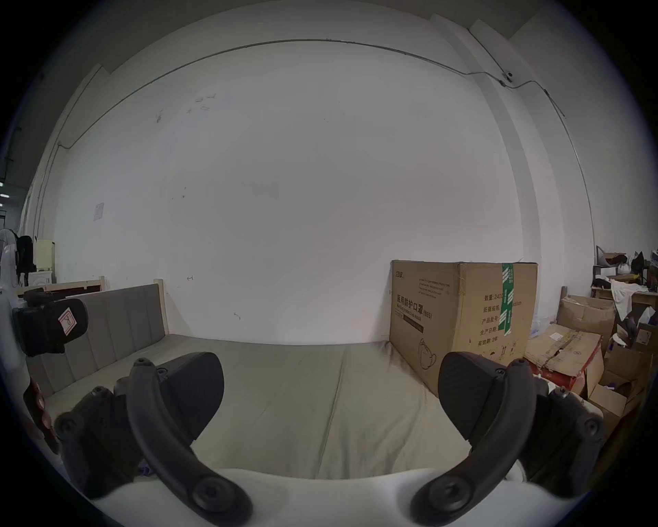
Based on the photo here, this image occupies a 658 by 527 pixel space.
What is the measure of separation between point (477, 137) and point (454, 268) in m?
1.514

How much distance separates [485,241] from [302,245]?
51.73 inches

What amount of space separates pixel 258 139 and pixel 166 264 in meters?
1.039

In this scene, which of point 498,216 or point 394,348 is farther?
point 498,216

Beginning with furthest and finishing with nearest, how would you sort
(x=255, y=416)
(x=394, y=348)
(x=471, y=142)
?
(x=471, y=142) > (x=394, y=348) > (x=255, y=416)

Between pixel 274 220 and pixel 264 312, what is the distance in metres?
0.539

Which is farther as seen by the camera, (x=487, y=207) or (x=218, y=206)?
(x=487, y=207)

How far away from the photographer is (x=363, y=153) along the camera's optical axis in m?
1.084

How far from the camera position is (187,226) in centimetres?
103.1

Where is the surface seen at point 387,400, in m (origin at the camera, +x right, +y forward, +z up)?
(0.208, 0.558, -0.485)

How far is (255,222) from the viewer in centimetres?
106.3

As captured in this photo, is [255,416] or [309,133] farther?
[309,133]

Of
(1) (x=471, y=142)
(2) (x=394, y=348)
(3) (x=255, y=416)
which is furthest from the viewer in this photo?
(1) (x=471, y=142)

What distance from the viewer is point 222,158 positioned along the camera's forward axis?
3.391ft

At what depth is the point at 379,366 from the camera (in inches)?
32.07

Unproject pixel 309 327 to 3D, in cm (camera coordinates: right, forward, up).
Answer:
(-11.5, 109.5, -37.2)

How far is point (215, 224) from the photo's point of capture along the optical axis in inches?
41.18

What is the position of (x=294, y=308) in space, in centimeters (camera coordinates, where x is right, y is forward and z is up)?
(-19.6, 108.8, -25.5)

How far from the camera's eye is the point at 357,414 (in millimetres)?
498

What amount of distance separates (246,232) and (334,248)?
52.2cm

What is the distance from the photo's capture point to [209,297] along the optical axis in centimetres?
105.2

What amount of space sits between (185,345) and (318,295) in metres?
0.872

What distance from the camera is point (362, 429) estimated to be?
0.431m
